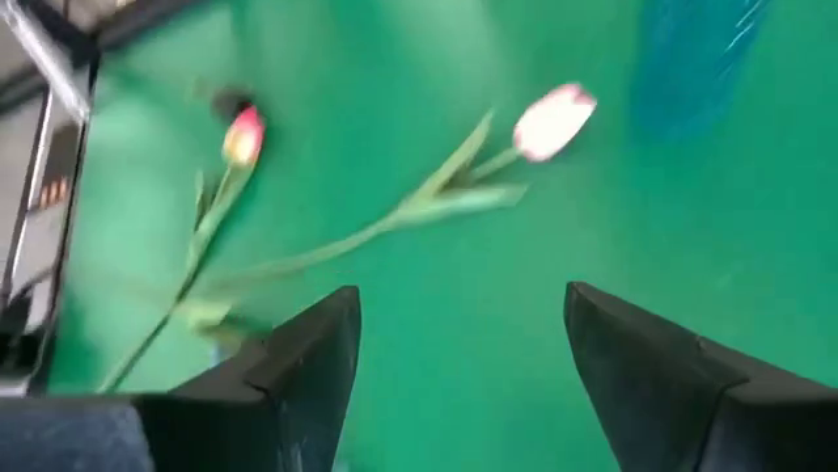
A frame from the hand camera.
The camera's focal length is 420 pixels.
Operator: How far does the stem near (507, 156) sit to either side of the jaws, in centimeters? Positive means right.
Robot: 5.7
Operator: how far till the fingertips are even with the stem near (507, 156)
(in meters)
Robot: 0.216
